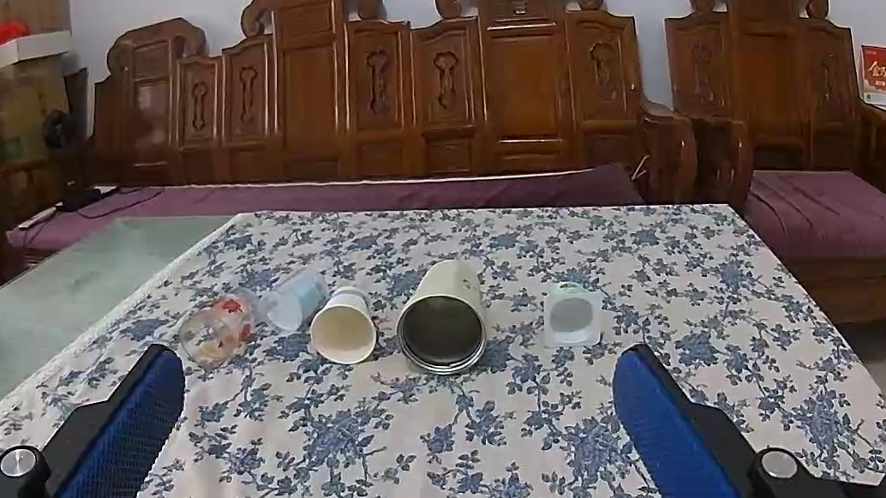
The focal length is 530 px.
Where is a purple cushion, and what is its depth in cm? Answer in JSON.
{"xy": [607, 185], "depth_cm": 134.8}
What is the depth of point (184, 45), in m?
1.870
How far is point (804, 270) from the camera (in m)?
0.855
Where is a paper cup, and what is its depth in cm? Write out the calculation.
Position in the image: (341, 328)
Edge pixels: (311, 325), (374, 325)
Apparent size = 374 − 311 = 63 px
Real size ≈ 6.9 cm
Depth = focal length × real size ÷ apparent size = 530 × 6.9 ÷ 63 = 58.0 cm
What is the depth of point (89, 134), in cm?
209.9
